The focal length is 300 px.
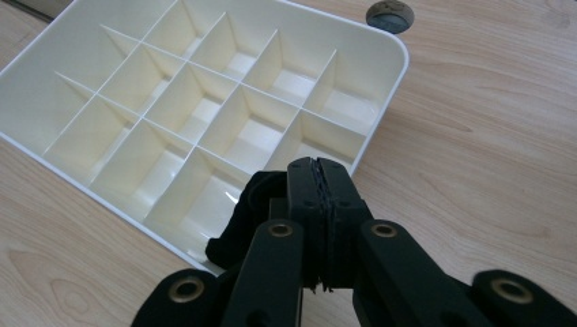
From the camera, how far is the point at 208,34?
270 millimetres

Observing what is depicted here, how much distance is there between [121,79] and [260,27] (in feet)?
0.46

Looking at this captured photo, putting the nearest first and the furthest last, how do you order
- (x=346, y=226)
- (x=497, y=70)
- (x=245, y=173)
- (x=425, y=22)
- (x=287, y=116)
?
(x=346, y=226) < (x=245, y=173) < (x=287, y=116) < (x=497, y=70) < (x=425, y=22)

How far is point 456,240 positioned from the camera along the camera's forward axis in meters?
0.22

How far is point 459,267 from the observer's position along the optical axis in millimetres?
217

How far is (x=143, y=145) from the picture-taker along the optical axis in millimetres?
259

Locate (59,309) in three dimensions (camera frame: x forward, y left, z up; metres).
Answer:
(0.240, 0.187, -0.119)

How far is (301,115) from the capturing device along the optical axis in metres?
0.23

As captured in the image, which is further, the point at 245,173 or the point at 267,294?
the point at 245,173

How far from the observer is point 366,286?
71mm

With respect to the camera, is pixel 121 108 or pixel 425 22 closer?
pixel 121 108

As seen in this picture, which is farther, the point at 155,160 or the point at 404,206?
the point at 155,160

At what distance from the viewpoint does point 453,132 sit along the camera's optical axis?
256 millimetres

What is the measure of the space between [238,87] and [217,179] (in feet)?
0.27

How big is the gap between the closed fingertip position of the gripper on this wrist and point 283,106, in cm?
13.5

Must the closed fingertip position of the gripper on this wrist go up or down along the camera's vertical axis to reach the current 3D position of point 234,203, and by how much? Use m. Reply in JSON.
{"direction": "down", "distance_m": 0.026}

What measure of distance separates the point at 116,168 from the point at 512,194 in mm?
320

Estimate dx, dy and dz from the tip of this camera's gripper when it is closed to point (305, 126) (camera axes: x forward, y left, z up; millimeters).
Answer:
(132, -6, 40)

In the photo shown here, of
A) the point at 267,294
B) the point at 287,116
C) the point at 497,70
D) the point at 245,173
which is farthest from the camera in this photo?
the point at 497,70

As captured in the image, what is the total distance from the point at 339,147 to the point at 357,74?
0.07m

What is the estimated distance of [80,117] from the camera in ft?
0.85

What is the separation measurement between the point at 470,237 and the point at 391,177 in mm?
73

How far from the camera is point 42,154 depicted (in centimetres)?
24.6

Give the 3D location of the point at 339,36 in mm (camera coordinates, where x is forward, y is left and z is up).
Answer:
(228, -41, 99)

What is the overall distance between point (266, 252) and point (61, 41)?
32.2 cm

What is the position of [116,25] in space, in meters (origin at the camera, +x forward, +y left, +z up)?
(0.306, 0.179, 0.145)

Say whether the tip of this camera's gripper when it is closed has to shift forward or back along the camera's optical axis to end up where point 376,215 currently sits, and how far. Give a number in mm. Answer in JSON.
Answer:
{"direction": "forward", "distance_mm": 125}
